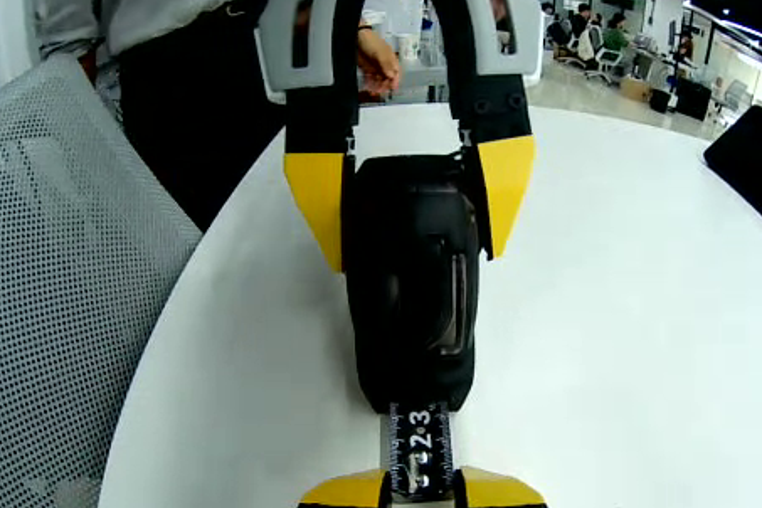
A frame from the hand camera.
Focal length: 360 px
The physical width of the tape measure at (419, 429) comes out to 2.1 cm.
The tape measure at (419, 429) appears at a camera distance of 12.5 cm.
